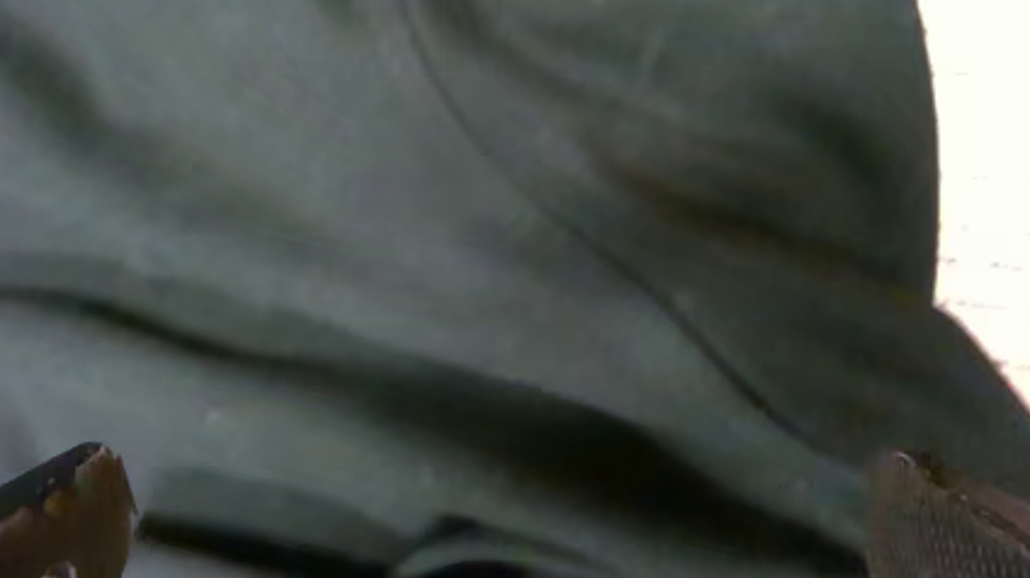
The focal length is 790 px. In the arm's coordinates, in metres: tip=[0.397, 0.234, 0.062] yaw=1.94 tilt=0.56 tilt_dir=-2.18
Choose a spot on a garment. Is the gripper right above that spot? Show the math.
Garment: at (338, 166)
Going straight down, the gripper lands at: (607, 380)
Gap right in the picture ≈ -0.063 m
Gap up in the picture ≈ 0.045 m
Picture right, in the arm's axes = (cos(yaw), sin(yaw)) = (cos(1.94), sin(1.94)) = (-0.361, 0.933)
Picture up, in the arm's axes = (-sin(yaw), cos(yaw)) = (-0.933, -0.361)
Move = gap right · picture right + gap up · picture up = -0.063 · (-0.361, 0.933) + 0.045 · (-0.933, -0.361) = (-0.019, -0.075) m
Goal = tip + move = (0.397, 0.234) + (-0.019, -0.075) = (0.378, 0.159) m
Distance to move = √((-0.019)² + (-0.075)²) = 0.077 m
Lined up (within 0.02 m)? 0.077 ≥ 0.02, so no
